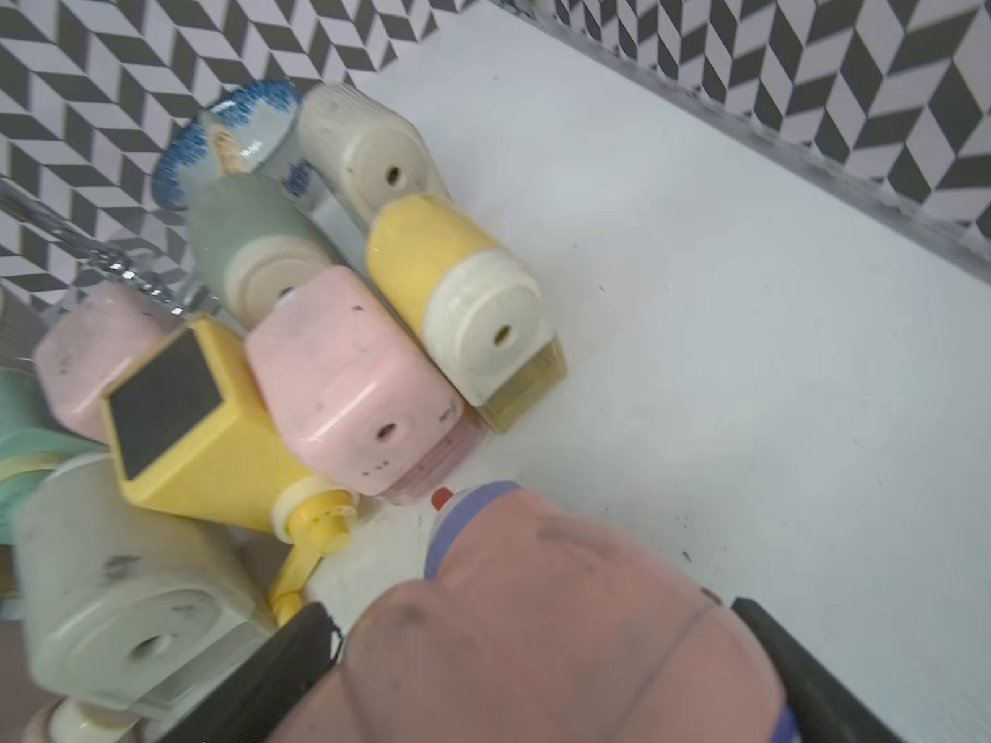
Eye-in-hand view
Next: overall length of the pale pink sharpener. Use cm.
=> 9.7 centimeters
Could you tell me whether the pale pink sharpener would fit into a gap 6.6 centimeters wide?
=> yep
